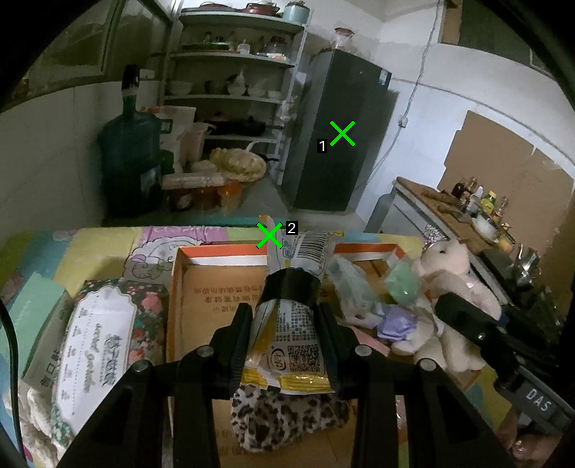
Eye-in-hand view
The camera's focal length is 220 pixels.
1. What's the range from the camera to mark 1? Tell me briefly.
162.1 cm from the camera.
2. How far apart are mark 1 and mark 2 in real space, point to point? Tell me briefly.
It comes to 183.5 cm.
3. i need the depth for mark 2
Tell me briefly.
14.6 cm.
